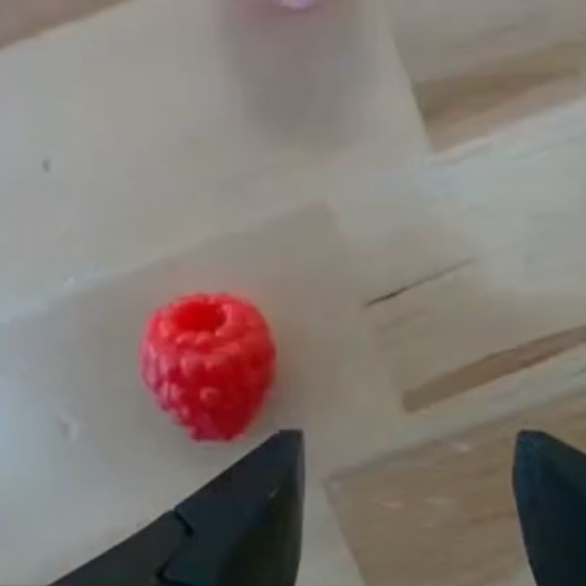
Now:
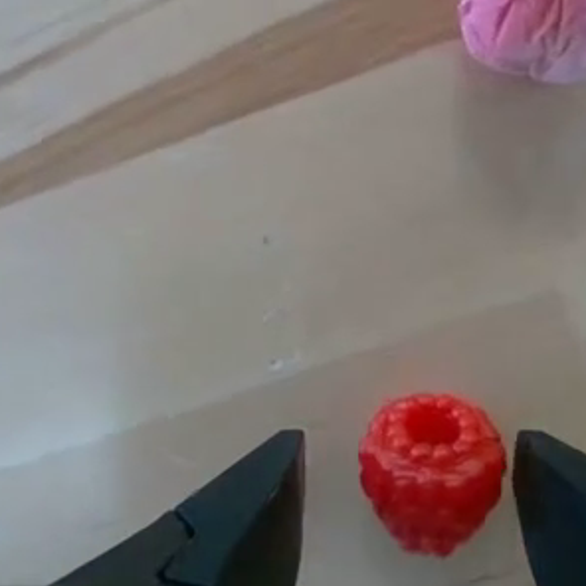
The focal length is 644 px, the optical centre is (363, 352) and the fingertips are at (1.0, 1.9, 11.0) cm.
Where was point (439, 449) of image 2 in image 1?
[202, 335]
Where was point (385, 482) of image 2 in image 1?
[156, 371]
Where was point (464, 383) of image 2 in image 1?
[245, 286]
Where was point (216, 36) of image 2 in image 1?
out of view
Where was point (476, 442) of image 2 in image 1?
[240, 329]
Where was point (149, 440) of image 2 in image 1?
out of view
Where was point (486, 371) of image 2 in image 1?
[266, 277]
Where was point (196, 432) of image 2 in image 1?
[2, 349]
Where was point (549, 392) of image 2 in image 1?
[324, 293]
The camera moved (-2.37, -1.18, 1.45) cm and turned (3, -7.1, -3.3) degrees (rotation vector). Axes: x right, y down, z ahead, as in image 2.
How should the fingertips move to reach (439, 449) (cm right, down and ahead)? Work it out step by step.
In image 1: (202, 335)
Lens distortion: small
Corrected for the turn = (202, 335) rotated by (-3, 7.1, 3.3) degrees = (285, 362)
Parallax in x = 285 - 439 = -154 px
Pixels from centre = 285 - 363 = -78 px
Depth = (focal length * move right - pixels from centre * move ahead) / parallax = (644 * (-2.37) - (-78) * 1.45) / (-154) = (-1526.28 - (-113.1)) / (-154) = -1413.18 / (-154) = 9.2 cm
Right of the camera = (x - centre x) * depth / focal length = (439 - 363) * 9.2 / 644 = 1.1 cm
Down from the camera = (y - centre y) * depth / focal length = (449 - 352) * 9.2 / 644 = 1.4 cm
From the fingertips = (right, down, depth) - fingertips = (1.1, 1.4, 9.2) - (1.0, 1.9, 11.0) = (0.1, -0.5, -1.8) cm
Between the fingers? maybe
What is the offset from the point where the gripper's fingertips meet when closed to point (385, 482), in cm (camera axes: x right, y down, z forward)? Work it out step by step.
In image 1: (156, 371)
Lens distortion: small
Corrected for the turn = (156, 371) rotated by (-3, 7.1, 3.3) degrees = (239, 394)
Parallax in x = 239 - 385 = -146 px
Pixels from centre = 239 - 363 = -124 px
Depth = (focal length * move right - pixels from centre * move ahead) / parallax = (644 * (-2.37) - (-124) * 1.45) / (-146) = (-1526.28 - (-179.8)) / (-146) = -1346.48 / (-146) = 9.2 cm
Right of the camera = (x - centre x) * depth / focal length = (385 - 363) * 9.2 / 644 = 0.3 cm
Down from the camera = (y - centre y) * depth / focal length = (482 - 352) * 9.2 / 644 = 1.9 cm
From the fingertips = (right, down, depth) - fingertips = (0.3, 1.9, 9.2) - (1.0, 1.9, 11.0) = (-0.7, 0.0, -1.8) cm
Between the fingers? yes
